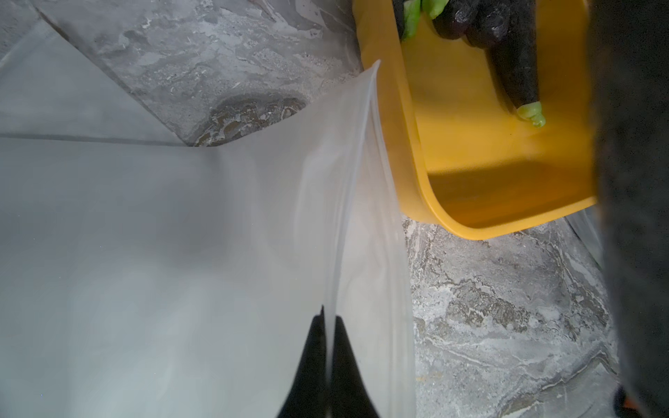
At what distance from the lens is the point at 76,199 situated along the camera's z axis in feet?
0.498

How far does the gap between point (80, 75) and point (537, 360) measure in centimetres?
49.6

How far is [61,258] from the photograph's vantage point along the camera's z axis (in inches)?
5.76

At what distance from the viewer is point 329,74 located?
0.220 metres

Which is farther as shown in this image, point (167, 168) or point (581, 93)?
point (581, 93)

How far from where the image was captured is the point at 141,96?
6.71 inches

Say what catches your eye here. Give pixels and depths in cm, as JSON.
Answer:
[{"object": "bag", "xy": [144, 235], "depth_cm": 16.1}]

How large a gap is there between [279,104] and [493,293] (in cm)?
29.0

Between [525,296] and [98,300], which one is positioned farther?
[525,296]

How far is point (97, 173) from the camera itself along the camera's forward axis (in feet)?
0.515

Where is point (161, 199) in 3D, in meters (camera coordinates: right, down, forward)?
(-0.120, 0.001, 0.167)

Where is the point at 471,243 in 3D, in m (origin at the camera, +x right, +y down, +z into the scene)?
(0.156, 0.047, 0.255)

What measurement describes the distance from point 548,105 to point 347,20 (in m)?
0.251

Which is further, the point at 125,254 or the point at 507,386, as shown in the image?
the point at 507,386

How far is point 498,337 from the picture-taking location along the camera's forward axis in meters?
0.254

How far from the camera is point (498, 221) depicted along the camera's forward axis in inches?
7.26

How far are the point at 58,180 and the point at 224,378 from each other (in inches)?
6.53

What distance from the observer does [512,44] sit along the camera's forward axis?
0.264 meters
